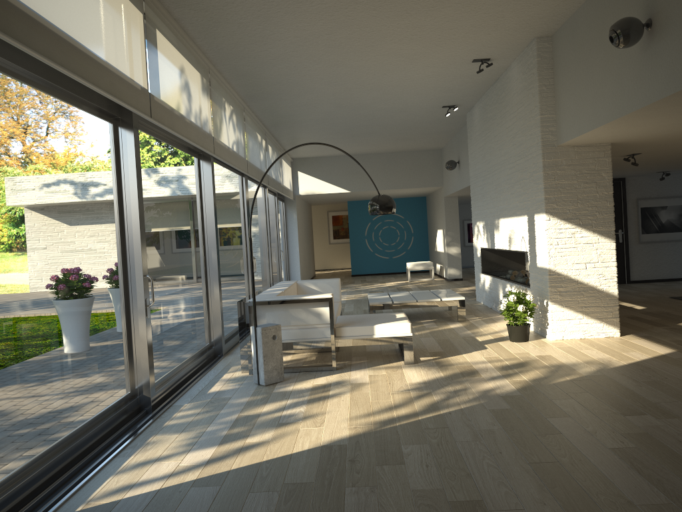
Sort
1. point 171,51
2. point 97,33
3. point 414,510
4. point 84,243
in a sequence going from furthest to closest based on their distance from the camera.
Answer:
point 171,51, point 84,243, point 97,33, point 414,510

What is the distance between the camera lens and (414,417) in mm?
3736

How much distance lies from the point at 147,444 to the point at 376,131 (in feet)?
26.6

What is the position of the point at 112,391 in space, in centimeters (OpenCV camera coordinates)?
(-151, 95, 391)

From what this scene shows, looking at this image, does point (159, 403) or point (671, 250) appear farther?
point (671, 250)

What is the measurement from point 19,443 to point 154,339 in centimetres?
169

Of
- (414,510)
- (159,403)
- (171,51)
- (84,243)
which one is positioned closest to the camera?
(414,510)

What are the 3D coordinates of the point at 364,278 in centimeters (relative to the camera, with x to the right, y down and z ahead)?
(65, 82, 1626)

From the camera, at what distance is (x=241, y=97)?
7.68m

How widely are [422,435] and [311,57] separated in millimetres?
4196

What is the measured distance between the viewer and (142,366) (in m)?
4.23

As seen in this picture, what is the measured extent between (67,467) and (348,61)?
4.77 metres

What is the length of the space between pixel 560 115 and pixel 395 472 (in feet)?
13.8

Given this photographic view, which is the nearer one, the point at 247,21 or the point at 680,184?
the point at 247,21

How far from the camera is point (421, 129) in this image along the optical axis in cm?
1078

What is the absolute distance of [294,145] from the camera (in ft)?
38.8

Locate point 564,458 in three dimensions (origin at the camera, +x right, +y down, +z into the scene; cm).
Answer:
(111, 105, 295)

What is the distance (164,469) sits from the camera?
312cm

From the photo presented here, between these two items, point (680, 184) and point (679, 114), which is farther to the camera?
point (680, 184)

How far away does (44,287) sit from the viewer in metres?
3.15

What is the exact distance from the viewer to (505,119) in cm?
722

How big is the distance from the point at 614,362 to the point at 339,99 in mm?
4918

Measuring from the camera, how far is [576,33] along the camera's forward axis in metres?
5.27
